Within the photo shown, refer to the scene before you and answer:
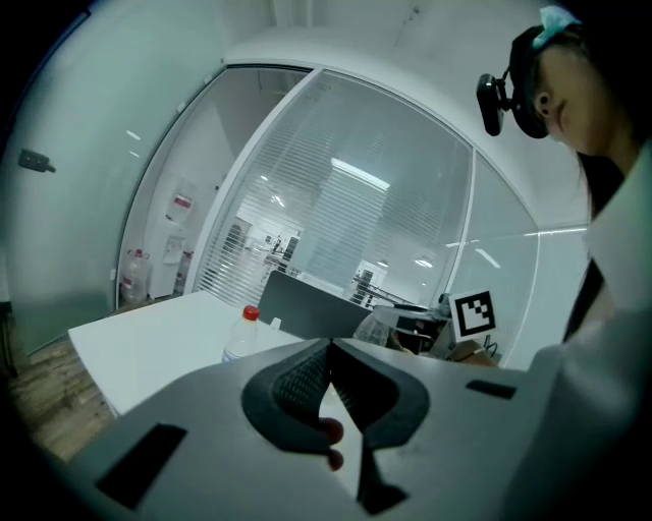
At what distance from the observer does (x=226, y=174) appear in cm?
182.2

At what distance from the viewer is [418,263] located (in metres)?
0.74

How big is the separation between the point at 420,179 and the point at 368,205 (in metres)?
0.36

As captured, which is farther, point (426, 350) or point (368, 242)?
point (368, 242)

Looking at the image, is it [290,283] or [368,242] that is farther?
[368,242]

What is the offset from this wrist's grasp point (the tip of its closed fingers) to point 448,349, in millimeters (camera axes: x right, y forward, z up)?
(168, 62, -74)

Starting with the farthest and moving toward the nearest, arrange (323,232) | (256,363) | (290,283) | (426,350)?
(323,232), (290,283), (426,350), (256,363)

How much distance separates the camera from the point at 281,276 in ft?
2.10

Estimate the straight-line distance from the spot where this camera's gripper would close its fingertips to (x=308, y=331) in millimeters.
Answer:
611

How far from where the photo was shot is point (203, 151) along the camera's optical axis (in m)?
1.25

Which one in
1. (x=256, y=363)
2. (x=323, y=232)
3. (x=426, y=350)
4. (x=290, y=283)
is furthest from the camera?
(x=323, y=232)

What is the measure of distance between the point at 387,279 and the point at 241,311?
0.72 meters

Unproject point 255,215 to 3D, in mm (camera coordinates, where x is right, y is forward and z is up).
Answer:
(-352, 684, 227)

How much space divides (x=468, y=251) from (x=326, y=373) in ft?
3.51

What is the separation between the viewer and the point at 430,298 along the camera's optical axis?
29.55 inches

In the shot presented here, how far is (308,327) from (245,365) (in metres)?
0.64

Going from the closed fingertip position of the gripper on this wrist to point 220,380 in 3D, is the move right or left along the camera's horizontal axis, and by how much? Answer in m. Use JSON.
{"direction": "left", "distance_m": 0.052}

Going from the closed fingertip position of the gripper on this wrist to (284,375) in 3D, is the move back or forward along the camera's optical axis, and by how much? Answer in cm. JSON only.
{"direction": "back", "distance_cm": 5.2}

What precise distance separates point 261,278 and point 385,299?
621 mm

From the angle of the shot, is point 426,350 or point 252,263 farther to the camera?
point 252,263

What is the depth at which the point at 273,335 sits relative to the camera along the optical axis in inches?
23.08

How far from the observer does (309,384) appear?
75 mm

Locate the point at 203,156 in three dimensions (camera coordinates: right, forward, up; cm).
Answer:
(-146.2, 128.6, 124.6)

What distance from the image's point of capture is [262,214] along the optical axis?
27.08 inches

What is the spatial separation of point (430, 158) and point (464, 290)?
0.83 m

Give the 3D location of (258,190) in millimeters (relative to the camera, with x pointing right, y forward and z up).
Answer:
(-344, 678, 352)

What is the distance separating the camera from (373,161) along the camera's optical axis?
27.89 inches
